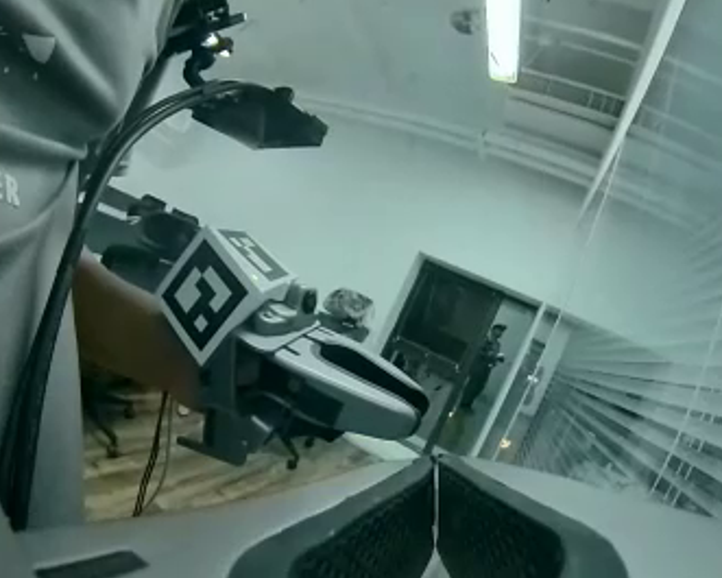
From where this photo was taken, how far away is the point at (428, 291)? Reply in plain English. In camera coordinates, the point at (428, 291) has a depth of 3.04 m.
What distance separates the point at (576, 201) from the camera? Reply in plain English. The point at (576, 201) lies at roughly 2.52 m from the camera.
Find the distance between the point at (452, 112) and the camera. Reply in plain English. From the viewpoint of this photo, the point at (452, 112) is 3.19 m away.
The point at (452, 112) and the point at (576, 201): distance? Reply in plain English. A straight line from the point at (452, 112) to the point at (576, 201) would be 1.63 m long.
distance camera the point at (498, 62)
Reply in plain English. The distance between the lens and the point at (498, 62) is 1.69 m.
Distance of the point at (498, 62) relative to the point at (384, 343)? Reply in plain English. The estimated distance from the point at (498, 62) to the point at (384, 343) is 2.45 m.
